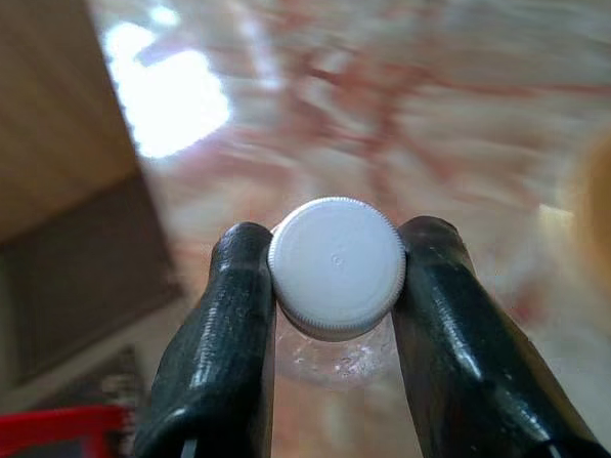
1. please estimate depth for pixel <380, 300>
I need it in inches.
3.3 inches
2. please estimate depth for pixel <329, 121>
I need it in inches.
11.7 inches
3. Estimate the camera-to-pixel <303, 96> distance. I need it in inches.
12.4 inches
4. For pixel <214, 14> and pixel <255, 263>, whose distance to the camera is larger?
Pixel <214, 14>
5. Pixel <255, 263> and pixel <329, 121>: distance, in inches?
9.2 inches
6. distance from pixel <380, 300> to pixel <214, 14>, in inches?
15.3 inches
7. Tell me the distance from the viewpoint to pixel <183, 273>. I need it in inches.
10.3 inches
